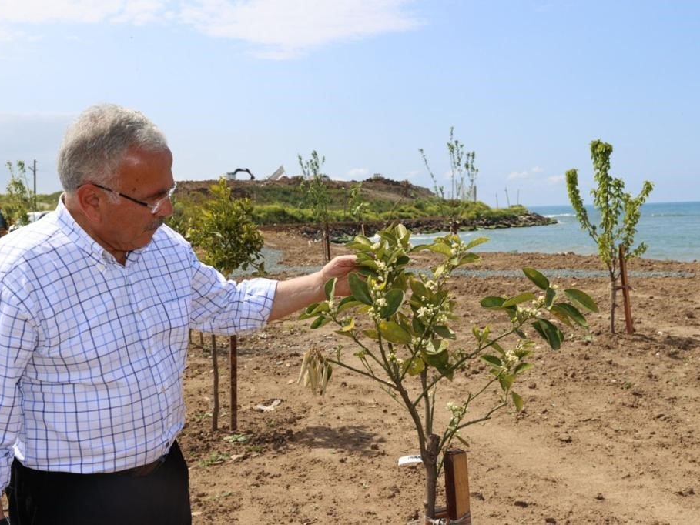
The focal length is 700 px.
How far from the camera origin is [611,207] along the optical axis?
8964 millimetres

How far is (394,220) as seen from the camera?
2.53 metres

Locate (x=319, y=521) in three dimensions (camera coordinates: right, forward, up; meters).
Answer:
(-0.18, 4.11, -1.51)

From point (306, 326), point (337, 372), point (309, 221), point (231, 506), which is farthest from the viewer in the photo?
point (309, 221)

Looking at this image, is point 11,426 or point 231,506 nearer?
point 11,426

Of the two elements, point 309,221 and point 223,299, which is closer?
point 223,299

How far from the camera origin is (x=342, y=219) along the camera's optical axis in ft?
160

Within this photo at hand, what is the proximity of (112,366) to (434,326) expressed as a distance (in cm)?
98

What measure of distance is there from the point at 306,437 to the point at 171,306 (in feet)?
11.4

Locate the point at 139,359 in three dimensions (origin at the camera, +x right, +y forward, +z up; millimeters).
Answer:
(-614, 2072, -283)

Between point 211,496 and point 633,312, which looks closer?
point 211,496

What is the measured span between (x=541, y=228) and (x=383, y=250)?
2482 inches

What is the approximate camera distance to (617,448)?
5.05 meters

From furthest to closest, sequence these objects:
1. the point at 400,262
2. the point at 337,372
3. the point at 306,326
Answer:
1. the point at 306,326
2. the point at 337,372
3. the point at 400,262

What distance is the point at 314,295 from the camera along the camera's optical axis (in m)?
2.58

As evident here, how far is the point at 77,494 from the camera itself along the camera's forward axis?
6.63 ft

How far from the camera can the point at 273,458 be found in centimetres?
513

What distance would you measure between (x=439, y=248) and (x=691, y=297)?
406 inches

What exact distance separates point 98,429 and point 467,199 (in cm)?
1698

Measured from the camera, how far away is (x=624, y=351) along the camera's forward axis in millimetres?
7720

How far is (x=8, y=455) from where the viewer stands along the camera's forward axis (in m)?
1.89

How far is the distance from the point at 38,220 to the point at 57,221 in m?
0.08

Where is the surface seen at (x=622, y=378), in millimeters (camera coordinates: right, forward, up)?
(2629, 6750, -1118)
